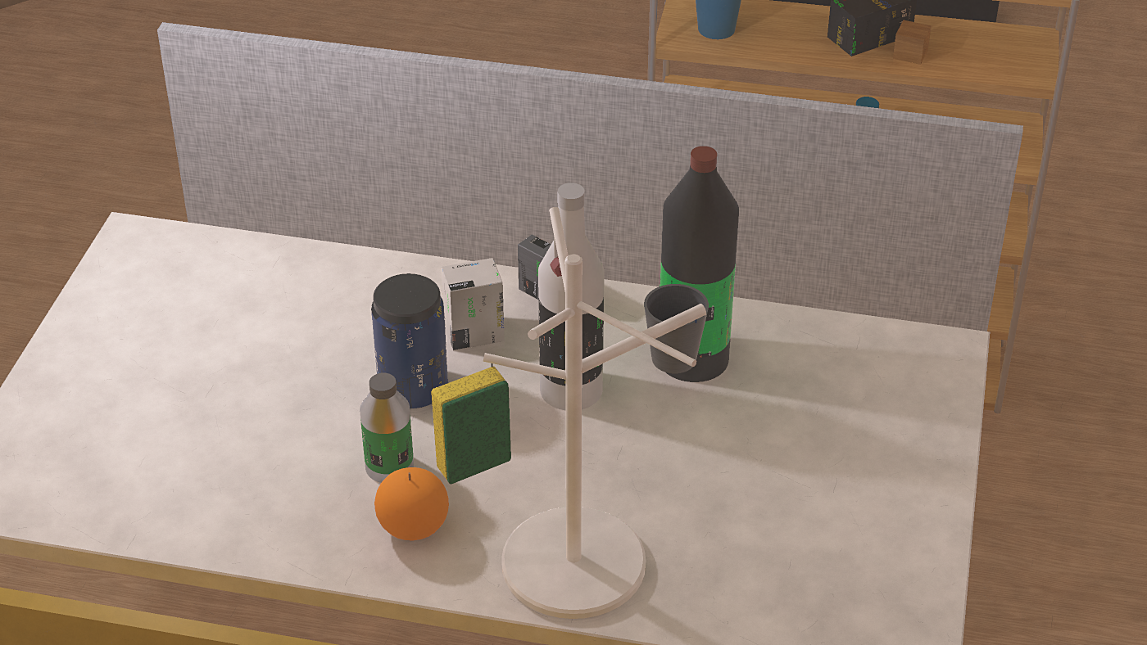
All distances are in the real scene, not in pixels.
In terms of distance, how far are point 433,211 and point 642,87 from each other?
1.297ft

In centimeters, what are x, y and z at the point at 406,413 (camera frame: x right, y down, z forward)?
(-18.8, 10.3, 225.8)

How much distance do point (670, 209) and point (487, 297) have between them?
27.6cm

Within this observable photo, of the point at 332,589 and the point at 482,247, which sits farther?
the point at 482,247

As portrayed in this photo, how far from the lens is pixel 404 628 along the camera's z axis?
329.3 cm

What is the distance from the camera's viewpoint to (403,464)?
229.5cm

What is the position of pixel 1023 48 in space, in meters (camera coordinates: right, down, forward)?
(0.745, -0.453, 3.314)

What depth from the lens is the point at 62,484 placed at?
7.562 feet

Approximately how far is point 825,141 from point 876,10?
0.669m

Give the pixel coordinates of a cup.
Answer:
(682, 336)

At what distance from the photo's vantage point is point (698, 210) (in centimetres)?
227.8

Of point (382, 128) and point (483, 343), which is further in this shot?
point (382, 128)

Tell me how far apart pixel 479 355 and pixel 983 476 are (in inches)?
54.89

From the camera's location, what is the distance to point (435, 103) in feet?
9.085

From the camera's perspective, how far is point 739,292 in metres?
2.873

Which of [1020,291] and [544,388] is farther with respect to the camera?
[1020,291]

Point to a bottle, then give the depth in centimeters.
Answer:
[386, 428], 224.8 centimeters

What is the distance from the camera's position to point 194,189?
2966 millimetres

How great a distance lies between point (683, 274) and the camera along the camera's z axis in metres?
2.330
